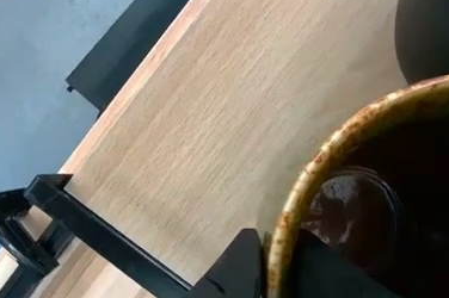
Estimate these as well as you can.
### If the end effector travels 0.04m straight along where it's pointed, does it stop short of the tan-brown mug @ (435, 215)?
yes

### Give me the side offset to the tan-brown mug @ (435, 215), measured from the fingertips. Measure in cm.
right: 7.0

